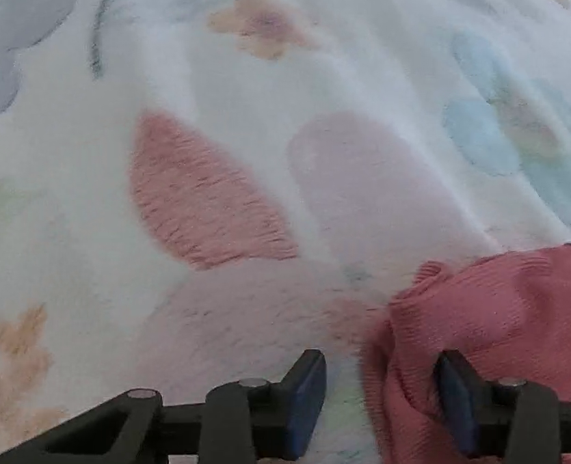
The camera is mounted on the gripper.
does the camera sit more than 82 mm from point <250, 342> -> yes
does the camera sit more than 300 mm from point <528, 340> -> no
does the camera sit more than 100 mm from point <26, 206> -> yes
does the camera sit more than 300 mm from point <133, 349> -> no
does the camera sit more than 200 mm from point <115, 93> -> yes
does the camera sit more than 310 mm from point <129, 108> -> no
